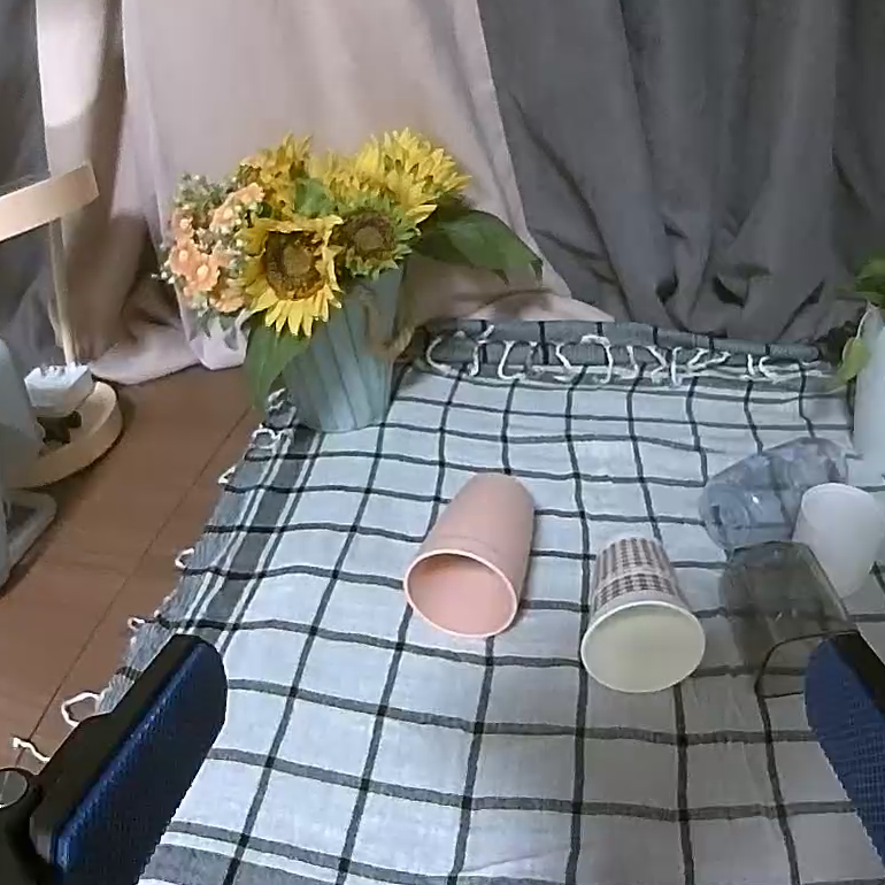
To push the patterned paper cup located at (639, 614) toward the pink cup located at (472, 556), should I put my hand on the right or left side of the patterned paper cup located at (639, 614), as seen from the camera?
Right
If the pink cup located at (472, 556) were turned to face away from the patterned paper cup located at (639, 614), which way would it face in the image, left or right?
Left
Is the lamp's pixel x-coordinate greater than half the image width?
No
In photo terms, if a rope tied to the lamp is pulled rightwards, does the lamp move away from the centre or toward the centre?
Toward the centre
